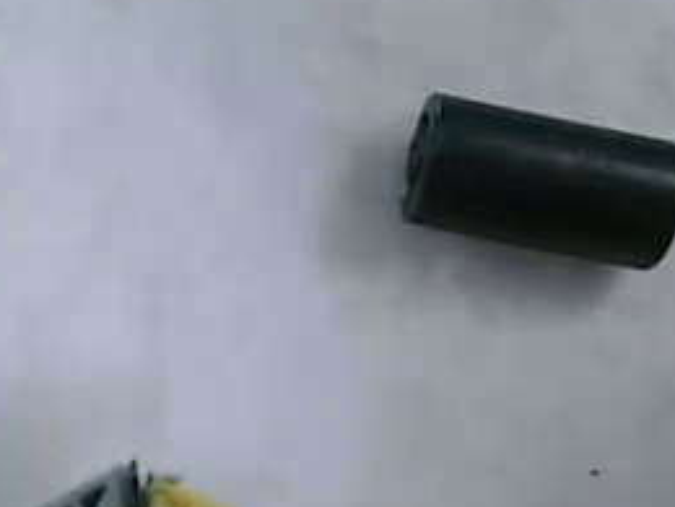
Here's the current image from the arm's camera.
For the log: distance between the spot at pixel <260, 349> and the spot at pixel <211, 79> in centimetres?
About 3.9 centimeters, straight-line.
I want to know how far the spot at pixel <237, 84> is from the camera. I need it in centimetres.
Its depth is about 16.5 centimeters.
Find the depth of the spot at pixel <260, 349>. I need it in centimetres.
Depth: 15.4 centimeters.
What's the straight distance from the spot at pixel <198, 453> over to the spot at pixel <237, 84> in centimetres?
About 5.2 centimeters apart.
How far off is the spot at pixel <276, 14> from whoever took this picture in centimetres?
Depth: 16.9 centimeters.
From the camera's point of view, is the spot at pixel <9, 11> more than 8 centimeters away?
Yes
